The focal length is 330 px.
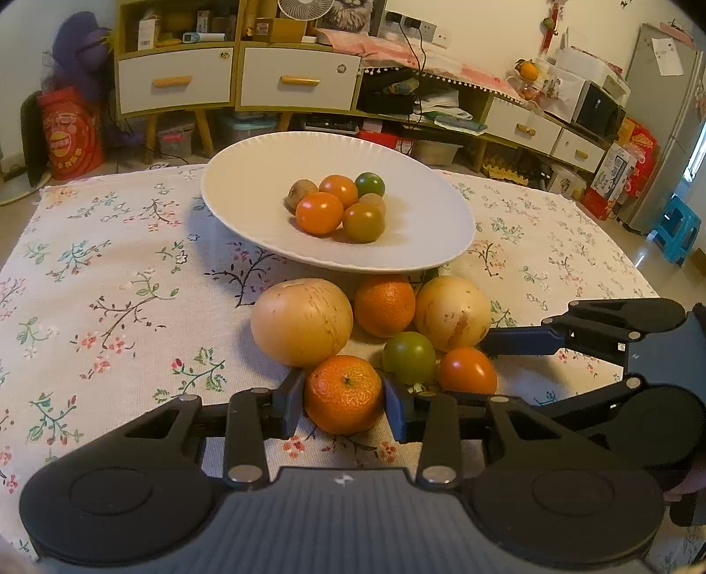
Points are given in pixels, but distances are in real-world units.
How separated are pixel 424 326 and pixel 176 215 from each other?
202mm

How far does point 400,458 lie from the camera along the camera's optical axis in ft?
0.47

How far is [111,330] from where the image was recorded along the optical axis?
0.15 meters

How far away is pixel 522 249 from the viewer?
0.994 ft

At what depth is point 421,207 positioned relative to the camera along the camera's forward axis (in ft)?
0.90

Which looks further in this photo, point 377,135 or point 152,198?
point 377,135

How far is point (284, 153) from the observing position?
28.1 centimetres

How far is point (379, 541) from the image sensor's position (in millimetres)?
42

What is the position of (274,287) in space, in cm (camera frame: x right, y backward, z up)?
(-3.9, -15.9, 0.0)

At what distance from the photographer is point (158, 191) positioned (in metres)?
0.25

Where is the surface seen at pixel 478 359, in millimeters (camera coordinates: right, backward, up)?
(68, -167, -39)

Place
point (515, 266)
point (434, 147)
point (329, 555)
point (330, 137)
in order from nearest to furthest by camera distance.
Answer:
point (329, 555), point (515, 266), point (330, 137), point (434, 147)

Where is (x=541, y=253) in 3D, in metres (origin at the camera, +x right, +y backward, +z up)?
(0.201, -0.309, 0.038)

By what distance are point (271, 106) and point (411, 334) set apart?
38.49 inches

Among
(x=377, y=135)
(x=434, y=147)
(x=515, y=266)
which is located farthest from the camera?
(x=434, y=147)

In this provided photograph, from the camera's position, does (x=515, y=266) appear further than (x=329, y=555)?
Yes

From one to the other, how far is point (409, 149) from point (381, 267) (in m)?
1.11

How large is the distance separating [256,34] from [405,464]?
1085 millimetres

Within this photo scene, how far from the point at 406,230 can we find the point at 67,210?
0.31 m

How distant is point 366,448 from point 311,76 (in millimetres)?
1028

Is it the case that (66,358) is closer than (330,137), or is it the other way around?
(66,358)

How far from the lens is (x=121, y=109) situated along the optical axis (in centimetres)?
70.9

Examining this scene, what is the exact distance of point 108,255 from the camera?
0.610 feet
